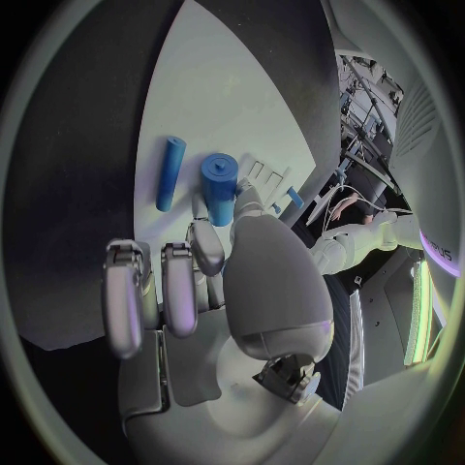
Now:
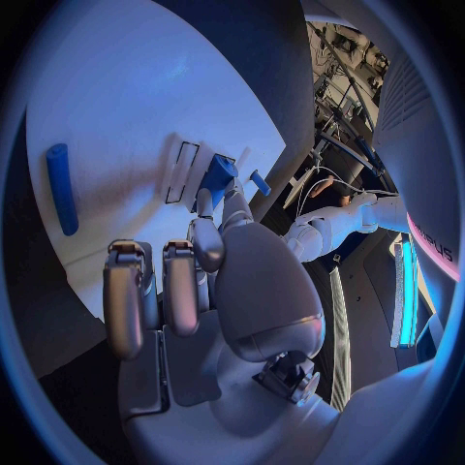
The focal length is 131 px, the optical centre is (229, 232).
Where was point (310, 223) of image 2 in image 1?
[335, 238]
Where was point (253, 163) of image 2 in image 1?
[291, 180]
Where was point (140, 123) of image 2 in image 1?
[231, 139]
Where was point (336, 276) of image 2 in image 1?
[356, 299]
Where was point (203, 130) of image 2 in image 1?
[265, 150]
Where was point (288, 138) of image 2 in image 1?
[318, 158]
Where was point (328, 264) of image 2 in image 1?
[349, 287]
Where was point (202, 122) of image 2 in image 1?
[265, 145]
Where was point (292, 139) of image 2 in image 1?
[321, 158]
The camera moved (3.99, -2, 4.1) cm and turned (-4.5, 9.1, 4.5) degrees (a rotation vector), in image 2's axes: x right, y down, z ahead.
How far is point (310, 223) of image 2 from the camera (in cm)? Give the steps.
In image 1: (335, 238)
Lens distortion: too large to triangulate
Estimated depth ~ 34.9 cm
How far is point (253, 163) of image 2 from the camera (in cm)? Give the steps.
In image 1: (291, 180)
Lens distortion: too large to triangulate
Estimated depth ~ 22.5 cm
